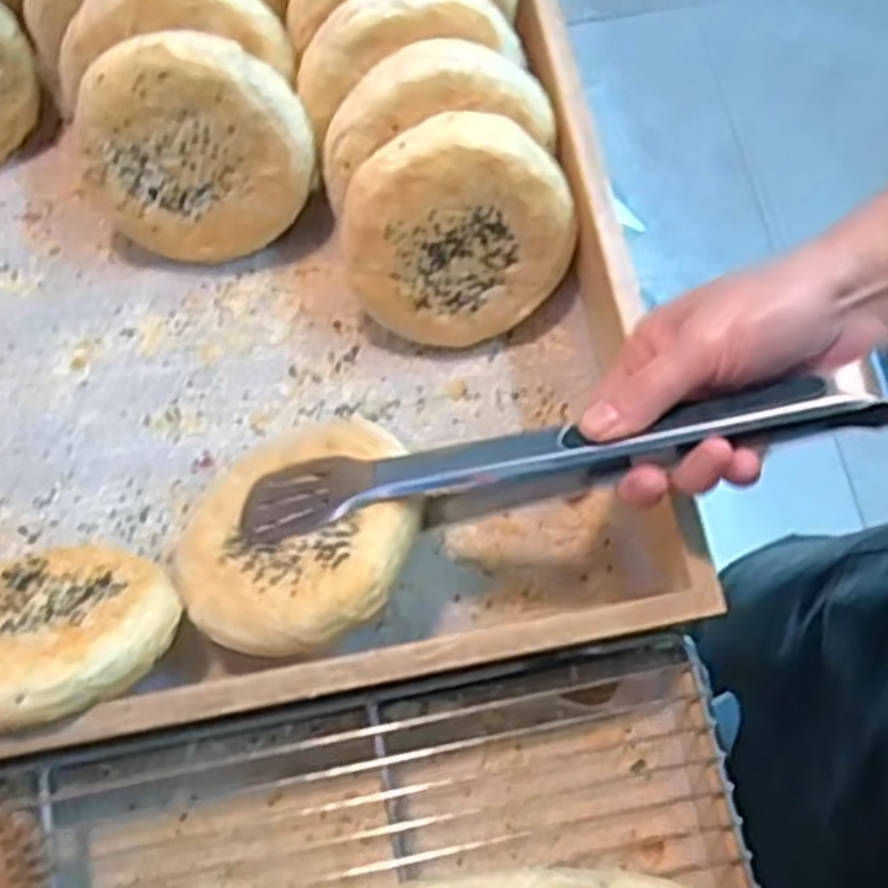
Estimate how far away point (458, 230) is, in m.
0.458
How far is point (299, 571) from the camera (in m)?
0.411
